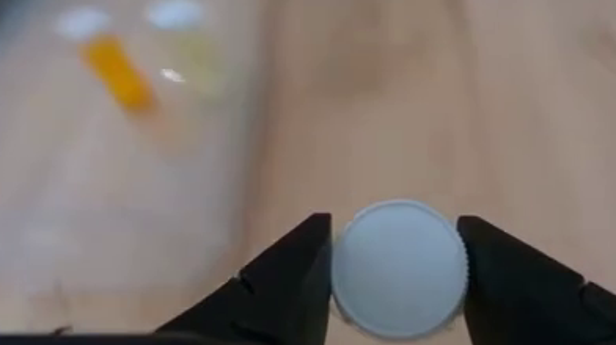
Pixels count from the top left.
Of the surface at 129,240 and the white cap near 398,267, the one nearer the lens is the white cap near 398,267.
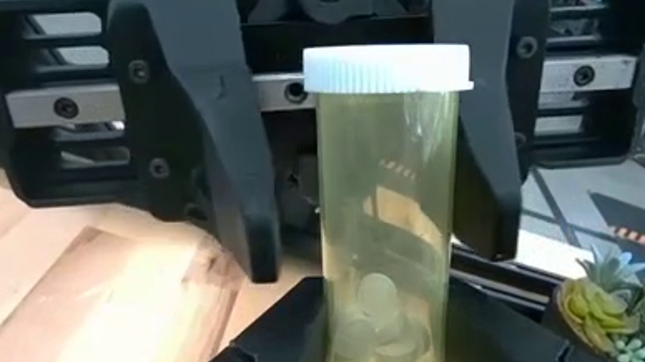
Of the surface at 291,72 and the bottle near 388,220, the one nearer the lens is the bottle near 388,220.
